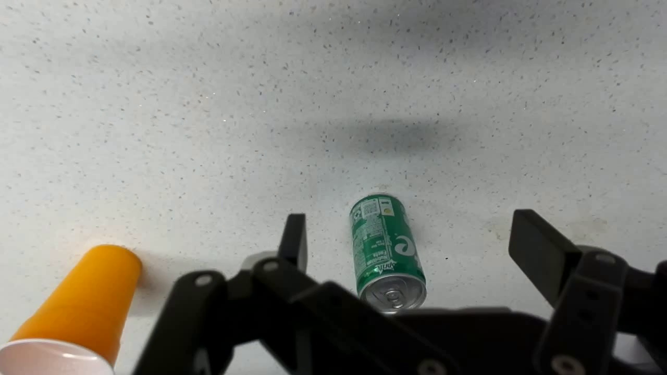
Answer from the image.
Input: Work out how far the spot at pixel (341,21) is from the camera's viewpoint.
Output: roughly 277 mm
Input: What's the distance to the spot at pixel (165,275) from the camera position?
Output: roughly 428 mm
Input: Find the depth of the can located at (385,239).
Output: roughly 317 mm
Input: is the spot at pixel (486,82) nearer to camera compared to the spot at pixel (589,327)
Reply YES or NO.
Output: NO
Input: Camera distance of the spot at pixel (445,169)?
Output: roughly 360 mm
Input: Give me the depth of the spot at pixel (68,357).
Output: roughly 362 mm
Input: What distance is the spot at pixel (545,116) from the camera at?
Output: roughly 332 mm
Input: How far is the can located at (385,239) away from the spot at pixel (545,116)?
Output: roughly 177 mm
